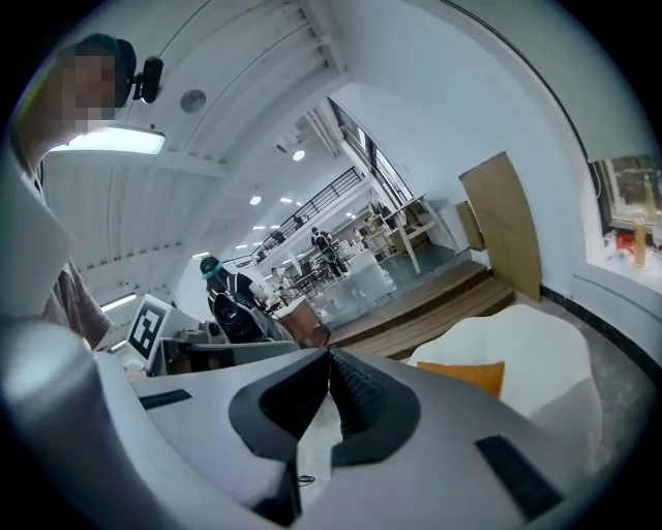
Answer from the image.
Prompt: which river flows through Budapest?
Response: The Danube flows through Budapest.

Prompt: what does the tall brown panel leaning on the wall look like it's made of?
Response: cardboard

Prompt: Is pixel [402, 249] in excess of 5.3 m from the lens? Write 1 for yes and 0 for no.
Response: 0

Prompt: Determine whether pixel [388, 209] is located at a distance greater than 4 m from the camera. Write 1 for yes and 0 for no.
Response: 1

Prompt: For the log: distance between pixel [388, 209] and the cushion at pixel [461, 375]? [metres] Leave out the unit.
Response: 5.82

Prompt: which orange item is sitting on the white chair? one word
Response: cushion

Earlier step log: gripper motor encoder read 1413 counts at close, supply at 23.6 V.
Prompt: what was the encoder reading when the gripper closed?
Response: 1413 counts

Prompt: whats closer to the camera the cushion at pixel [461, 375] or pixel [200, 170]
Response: cushion at pixel [461, 375]

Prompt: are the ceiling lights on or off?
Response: on

